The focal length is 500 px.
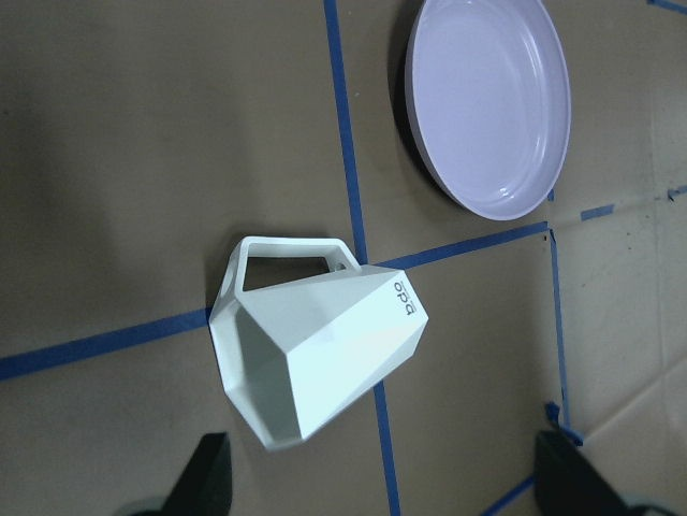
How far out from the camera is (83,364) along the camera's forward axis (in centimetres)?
24.2

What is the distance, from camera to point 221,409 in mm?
285

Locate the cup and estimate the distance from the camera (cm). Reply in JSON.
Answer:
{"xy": [321, 349], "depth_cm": 24.1}

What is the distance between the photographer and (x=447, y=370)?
40.0 centimetres

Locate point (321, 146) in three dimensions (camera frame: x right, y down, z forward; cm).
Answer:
(-1.6, -7.3, 32.1)

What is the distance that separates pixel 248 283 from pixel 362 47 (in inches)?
6.97

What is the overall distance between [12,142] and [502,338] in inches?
15.08

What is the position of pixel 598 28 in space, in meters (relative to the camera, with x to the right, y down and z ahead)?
(0.264, -0.242, 0.520)

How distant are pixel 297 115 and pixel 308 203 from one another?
55 millimetres

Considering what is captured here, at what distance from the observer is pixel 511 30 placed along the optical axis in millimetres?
424

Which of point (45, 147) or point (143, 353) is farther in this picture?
point (143, 353)

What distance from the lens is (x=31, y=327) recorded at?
22.9cm

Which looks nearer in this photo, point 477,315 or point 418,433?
point 418,433

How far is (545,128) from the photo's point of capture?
0.45m

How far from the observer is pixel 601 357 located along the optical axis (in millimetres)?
550

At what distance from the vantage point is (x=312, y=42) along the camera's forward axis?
31.5cm

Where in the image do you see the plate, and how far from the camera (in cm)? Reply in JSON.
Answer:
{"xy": [495, 101], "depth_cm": 41.8}

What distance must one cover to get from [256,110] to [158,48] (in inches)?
2.39

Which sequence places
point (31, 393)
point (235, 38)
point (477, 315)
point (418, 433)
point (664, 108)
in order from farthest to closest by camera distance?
point (664, 108), point (477, 315), point (418, 433), point (235, 38), point (31, 393)
